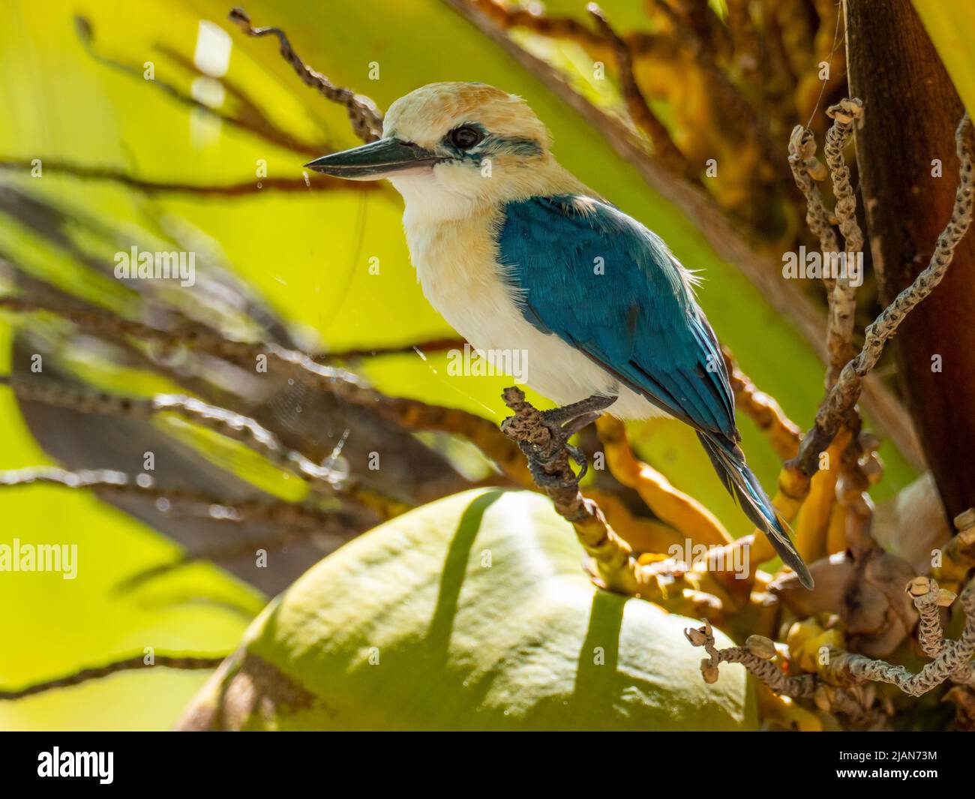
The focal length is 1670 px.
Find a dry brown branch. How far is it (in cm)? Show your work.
Location: (848, 230)
Opposite edges: (831, 386), (844, 100)
Apparent span = sqrt((844 - 831)**2 + (386 - 100)**2) = 286 px
Real span ~ 8.0 cm
Depth = focal length * real span / apparent span = 1670 * 8.0 / 286 = 46.7 cm
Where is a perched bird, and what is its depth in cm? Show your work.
Location: (556, 274)
Opposite edges: (392, 106), (809, 587)
Apparent span = sqrt((809 - 392)**2 + (587 - 106)**2) = 637 px
Real span ~ 19.4 cm
Depth = focal length * real span / apparent span = 1670 * 19.4 / 637 = 50.9 cm
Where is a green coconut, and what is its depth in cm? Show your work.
Location: (467, 638)
Opposite edges: (244, 638), (728, 642)
Apparent span = sqrt((728 - 244)**2 + (642 - 638)**2) = 484 px
Real span ~ 14.5 cm
Depth = focal length * real span / apparent span = 1670 * 14.5 / 484 = 50.0 cm
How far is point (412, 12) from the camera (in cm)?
55.5
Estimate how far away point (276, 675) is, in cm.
50.4
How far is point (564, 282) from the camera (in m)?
0.513
